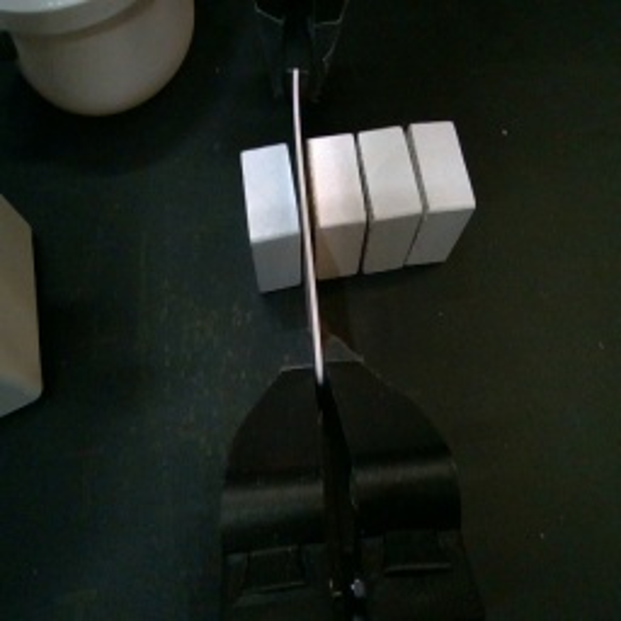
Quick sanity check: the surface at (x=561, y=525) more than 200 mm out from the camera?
No.

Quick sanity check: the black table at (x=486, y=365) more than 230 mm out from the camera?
No.

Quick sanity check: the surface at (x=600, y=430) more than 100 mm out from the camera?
Yes.

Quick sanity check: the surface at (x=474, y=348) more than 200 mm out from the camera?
No.

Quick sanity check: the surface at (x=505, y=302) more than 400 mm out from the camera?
No.

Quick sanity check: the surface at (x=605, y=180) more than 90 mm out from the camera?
Yes.

